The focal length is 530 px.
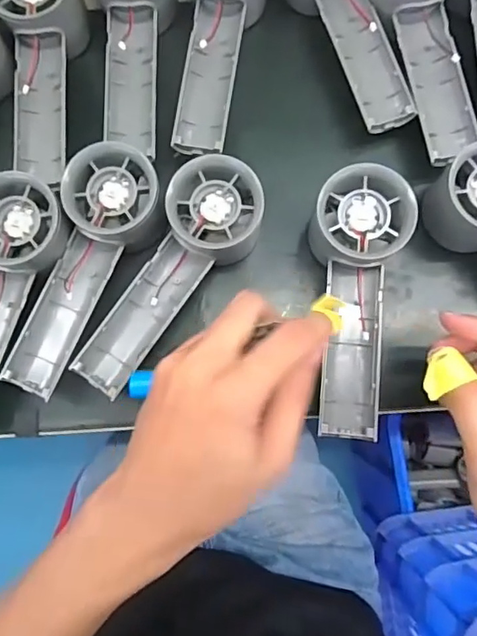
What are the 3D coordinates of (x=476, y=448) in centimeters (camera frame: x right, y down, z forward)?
(11.5, 6.3, 26.4)

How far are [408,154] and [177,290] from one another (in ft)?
0.611

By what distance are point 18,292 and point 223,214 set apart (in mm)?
141

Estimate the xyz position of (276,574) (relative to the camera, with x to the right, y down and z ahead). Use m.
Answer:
(0.032, 0.218, 0.467)

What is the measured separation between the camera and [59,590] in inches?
10.35

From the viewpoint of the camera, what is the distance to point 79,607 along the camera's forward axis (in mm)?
258

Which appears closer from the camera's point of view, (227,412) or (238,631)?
(227,412)

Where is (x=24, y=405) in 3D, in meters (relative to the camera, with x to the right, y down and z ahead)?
(-0.141, 0.057, 0.346)

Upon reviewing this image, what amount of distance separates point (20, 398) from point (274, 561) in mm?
264

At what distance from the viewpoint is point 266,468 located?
0.807 ft

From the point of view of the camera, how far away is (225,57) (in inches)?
13.70

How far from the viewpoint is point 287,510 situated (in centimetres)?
48.9

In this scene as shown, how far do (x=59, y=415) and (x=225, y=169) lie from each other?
0.630ft

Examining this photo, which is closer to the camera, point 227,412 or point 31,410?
point 227,412

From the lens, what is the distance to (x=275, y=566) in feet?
1.531

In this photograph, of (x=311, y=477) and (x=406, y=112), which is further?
(x=311, y=477)

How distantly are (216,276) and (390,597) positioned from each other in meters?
0.471

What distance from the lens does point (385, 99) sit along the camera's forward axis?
1.117 feet

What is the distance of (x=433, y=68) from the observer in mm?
344

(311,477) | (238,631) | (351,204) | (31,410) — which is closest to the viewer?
(351,204)

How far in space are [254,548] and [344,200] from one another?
31.9 centimetres

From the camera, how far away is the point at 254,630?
430 millimetres

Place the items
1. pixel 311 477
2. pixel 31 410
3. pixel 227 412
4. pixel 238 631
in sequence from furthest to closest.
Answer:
pixel 311 477 → pixel 238 631 → pixel 31 410 → pixel 227 412
